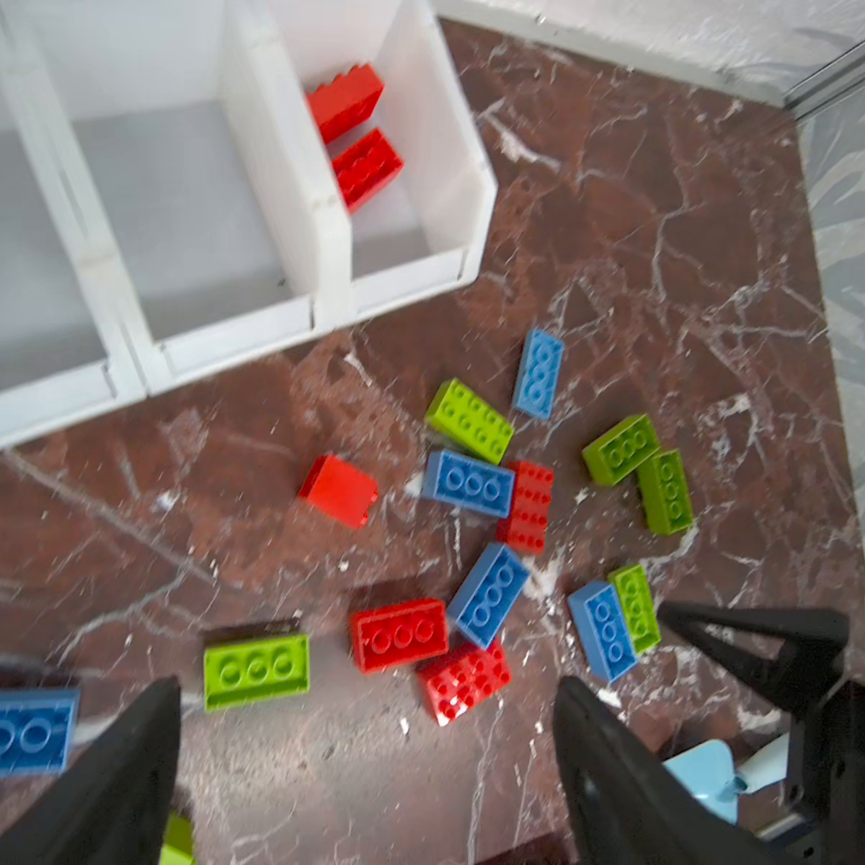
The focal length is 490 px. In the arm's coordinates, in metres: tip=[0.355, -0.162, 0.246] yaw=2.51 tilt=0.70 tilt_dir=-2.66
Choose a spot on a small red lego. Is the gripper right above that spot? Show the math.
Small red lego: pixel (342, 491)
Spot straight below the gripper: (231, 571)
Gap right in the image ≈ 0.063 m
Gap up in the image ≈ 0.047 m
Image right, in the arm's axes = (cos(yaw), sin(yaw)) = (cos(2.51), sin(2.51)) = (-0.807, 0.590)
Image up, in the arm's axes = (-sin(yaw), cos(yaw)) = (-0.590, -0.807)
Move = gap right × image right + gap up × image up = 0.063 × (-0.807, 0.590) + 0.047 × (-0.590, -0.807) = (-0.079, -0.001) m
Goal = tip + move = (0.355, -0.162) + (-0.079, -0.001) = (0.276, -0.163) m
Length of the move = √((-0.079)² + (-0.001)²) = 0.079 m
Lined up (within 0.02 m)? 0.079 ≥ 0.02, so no
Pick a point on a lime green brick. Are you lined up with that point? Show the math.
Lime green brick: pixel (625, 445)
Spot straight below the gripper: (231, 571)
Gap right in the image ≈ 0.325 m
Gap up in the image ≈ 0.086 m
Image right, in the arm's axes = (cos(yaw), sin(yaw)) = (cos(2.51), sin(2.51)) = (-0.807, 0.590)
Image up, in the arm's axes = (-sin(yaw), cos(yaw)) = (-0.590, -0.807)
Move = gap right × image right + gap up × image up = 0.325 × (-0.807, 0.590) + 0.086 × (-0.590, -0.807) = (-0.313, 0.122) m
Goal = tip + move = (0.355, -0.162) + (-0.313, 0.122) = (0.042, -0.040) m
Length of the move = √((-0.313)² + 0.122²) = 0.336 m
Lined up (within 0.02 m)? 0.336 ≥ 0.02, so no
